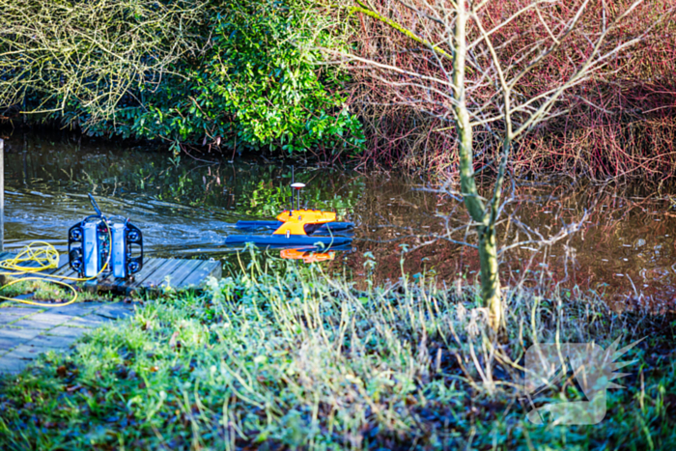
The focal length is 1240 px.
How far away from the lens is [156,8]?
2767cm

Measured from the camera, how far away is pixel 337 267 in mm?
14008

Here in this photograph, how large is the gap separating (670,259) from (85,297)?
24.9ft

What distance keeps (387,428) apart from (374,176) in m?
21.4

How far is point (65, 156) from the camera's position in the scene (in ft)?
103

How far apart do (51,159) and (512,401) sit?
82.5ft

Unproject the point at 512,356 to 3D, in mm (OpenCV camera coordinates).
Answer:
(1057, 796, 7520)

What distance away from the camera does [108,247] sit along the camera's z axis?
10922 mm

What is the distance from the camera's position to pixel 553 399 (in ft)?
21.0

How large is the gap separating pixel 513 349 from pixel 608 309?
2.19m

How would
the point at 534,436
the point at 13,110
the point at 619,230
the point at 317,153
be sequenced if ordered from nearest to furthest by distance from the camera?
the point at 534,436 < the point at 619,230 < the point at 317,153 < the point at 13,110

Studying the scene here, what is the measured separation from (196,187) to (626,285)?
12.8 m

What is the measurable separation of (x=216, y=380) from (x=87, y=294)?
11.6ft

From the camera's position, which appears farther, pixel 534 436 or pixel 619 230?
pixel 619 230

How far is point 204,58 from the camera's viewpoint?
2878cm

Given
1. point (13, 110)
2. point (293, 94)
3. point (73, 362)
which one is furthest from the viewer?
point (13, 110)

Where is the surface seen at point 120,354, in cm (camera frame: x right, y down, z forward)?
(-135, 80, 767)

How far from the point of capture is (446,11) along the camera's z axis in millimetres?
8398

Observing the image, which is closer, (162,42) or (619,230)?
(619,230)

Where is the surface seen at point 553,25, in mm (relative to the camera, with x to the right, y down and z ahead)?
(4093, -3791, 23516)

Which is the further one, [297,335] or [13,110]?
[13,110]

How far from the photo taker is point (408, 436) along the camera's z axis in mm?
5887

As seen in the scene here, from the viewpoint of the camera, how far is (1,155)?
11.6 meters
